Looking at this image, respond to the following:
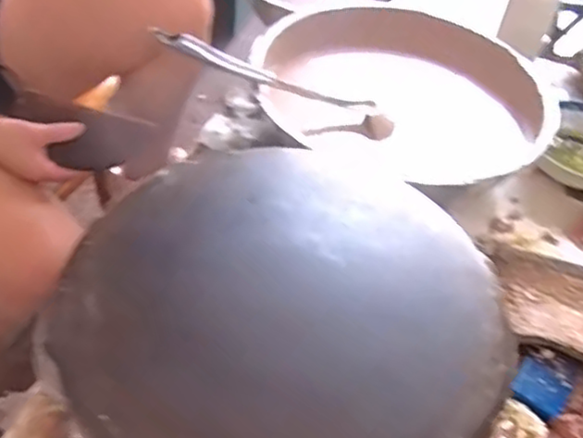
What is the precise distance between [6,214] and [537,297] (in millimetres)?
634

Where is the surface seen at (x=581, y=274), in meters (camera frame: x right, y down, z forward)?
(0.332, 0.064, 0.779)

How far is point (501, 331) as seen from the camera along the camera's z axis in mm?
568

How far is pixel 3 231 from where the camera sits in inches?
31.86

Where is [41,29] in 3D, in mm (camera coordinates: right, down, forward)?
(-335, -254, 875)

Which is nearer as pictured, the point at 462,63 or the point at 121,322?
the point at 121,322

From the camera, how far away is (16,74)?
2.938 ft

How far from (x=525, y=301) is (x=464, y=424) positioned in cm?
29.3

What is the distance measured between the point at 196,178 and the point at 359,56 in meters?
0.426

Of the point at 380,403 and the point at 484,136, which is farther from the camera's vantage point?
the point at 484,136

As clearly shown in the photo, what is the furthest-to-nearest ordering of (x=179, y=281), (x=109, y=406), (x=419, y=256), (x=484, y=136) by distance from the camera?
(x=484, y=136) > (x=419, y=256) > (x=179, y=281) > (x=109, y=406)

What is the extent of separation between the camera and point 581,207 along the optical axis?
897 millimetres

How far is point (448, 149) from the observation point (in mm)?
809

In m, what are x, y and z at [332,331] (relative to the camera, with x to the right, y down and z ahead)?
(0.033, 0.089, 0.534)

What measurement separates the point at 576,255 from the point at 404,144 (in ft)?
0.830

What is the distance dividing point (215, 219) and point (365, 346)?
0.596 ft

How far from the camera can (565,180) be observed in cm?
92.5

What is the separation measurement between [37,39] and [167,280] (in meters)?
0.499

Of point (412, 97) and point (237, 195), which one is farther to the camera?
point (412, 97)

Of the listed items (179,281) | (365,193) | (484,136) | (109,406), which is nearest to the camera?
(109,406)

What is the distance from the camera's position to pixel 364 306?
21.73 inches

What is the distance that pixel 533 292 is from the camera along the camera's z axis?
76.3 centimetres

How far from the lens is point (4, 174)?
781 millimetres
